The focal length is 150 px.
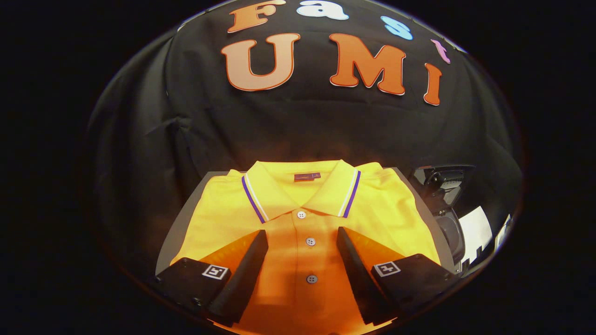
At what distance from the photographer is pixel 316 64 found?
443 mm

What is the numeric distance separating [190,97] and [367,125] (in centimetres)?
83.0

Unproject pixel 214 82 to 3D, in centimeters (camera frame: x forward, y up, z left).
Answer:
(45.9, 45.3, 37.8)

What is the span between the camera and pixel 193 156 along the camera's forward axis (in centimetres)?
59.1

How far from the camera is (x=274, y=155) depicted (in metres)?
0.730

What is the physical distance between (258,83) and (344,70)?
35.5cm

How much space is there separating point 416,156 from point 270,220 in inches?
38.77

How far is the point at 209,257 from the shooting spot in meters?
0.080

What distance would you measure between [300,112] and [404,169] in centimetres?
75.2

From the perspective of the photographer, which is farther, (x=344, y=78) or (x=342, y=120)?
(x=342, y=120)

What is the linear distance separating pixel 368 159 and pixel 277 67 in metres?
0.670

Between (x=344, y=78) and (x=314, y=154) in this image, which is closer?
(x=344, y=78)

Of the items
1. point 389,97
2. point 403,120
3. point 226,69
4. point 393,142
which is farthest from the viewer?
point 393,142

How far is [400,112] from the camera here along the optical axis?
0.583 metres

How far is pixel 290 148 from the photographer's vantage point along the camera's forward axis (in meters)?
0.706

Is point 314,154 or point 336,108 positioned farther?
point 314,154

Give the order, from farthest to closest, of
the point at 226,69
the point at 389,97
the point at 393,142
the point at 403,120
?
the point at 393,142 > the point at 403,120 > the point at 389,97 > the point at 226,69

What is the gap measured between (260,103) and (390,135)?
653 millimetres

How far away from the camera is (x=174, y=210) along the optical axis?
1.688 ft

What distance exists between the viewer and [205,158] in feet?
2.119

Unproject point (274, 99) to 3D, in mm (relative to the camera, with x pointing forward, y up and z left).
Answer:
(546, 349, 113)

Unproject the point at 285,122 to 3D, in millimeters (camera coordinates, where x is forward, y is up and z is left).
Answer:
(620, 256, 69)

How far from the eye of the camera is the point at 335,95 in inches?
21.24
